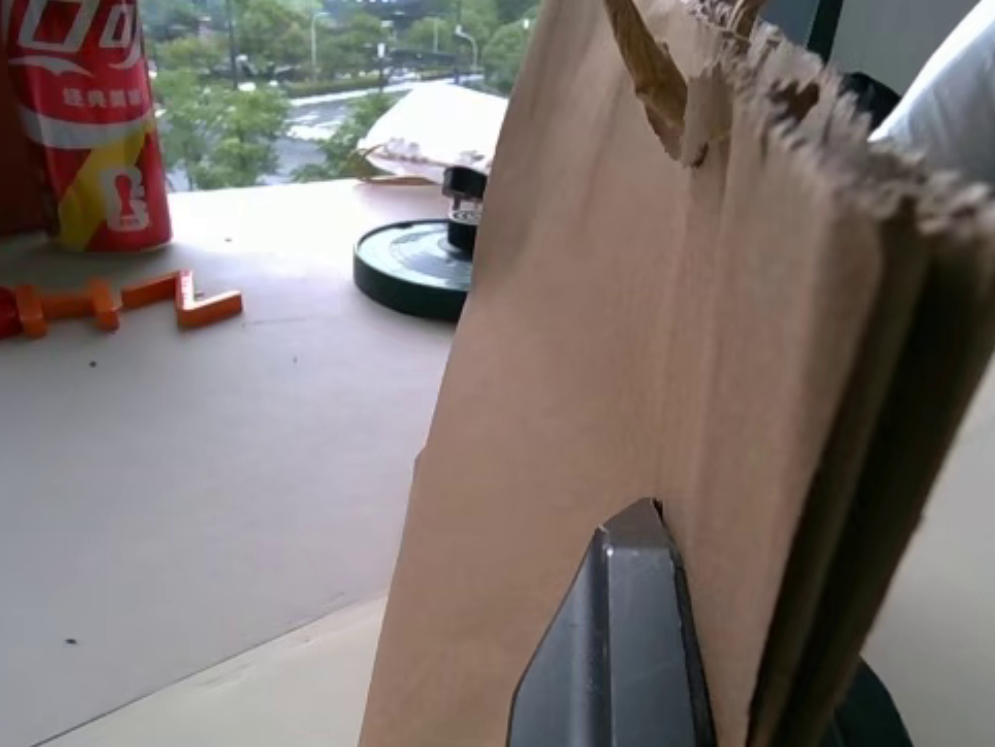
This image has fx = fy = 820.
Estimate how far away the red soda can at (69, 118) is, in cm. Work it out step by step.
Real size ≈ 5.7 cm
Edge pixels: (24, 126), (152, 105)
Size in the image = √((152 − 24)² + (126 − 105)²) = 130 px
Depth = focal length × real size ÷ size in the image = 820 × 5.7 ÷ 130 = 36.0 cm
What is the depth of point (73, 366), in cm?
31.1
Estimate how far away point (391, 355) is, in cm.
34.6
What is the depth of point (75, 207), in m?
0.39
